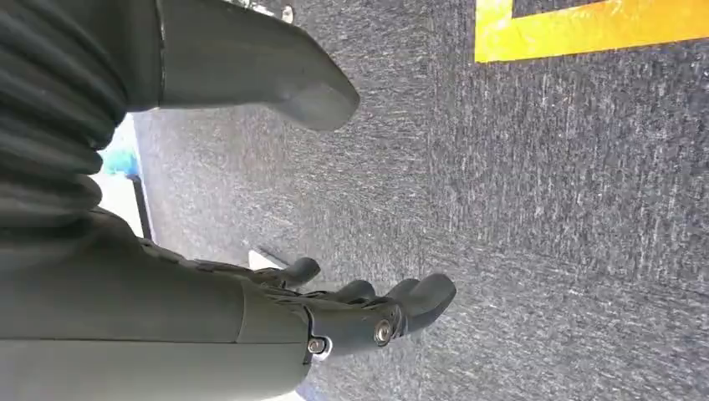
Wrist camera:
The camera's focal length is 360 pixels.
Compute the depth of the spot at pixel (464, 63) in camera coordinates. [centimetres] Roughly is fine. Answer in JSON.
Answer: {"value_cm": 62}
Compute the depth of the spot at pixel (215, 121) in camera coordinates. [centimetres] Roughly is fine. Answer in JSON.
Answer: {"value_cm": 143}
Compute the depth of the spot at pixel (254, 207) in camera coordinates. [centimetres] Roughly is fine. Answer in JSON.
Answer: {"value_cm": 136}
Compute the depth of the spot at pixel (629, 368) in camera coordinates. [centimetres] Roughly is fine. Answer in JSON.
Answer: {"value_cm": 53}
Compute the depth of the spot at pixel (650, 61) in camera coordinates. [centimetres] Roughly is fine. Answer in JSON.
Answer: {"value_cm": 44}
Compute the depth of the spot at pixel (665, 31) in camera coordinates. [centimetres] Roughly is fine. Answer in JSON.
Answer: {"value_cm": 42}
